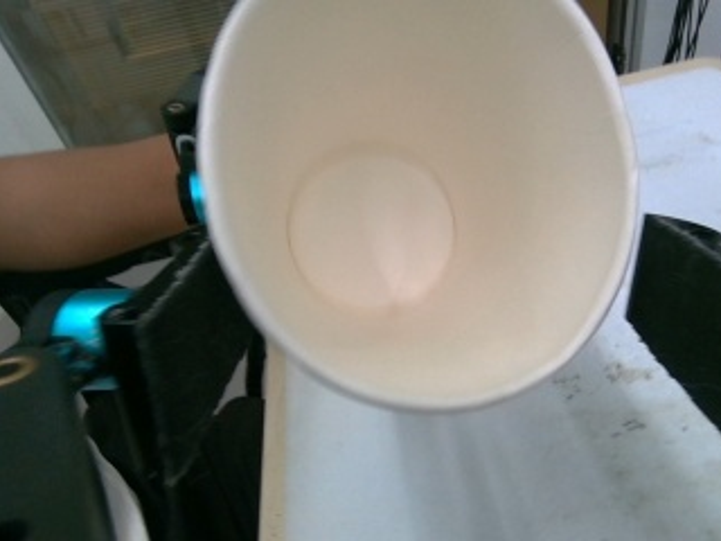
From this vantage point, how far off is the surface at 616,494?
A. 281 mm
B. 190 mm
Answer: B
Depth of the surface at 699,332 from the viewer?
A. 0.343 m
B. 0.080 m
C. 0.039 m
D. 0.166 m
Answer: B
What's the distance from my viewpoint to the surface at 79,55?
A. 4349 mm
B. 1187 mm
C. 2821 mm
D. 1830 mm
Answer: D
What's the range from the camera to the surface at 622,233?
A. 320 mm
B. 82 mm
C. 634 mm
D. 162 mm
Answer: B
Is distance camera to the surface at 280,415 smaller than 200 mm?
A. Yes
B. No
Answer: B
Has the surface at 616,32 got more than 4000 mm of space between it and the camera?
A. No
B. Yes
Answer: A
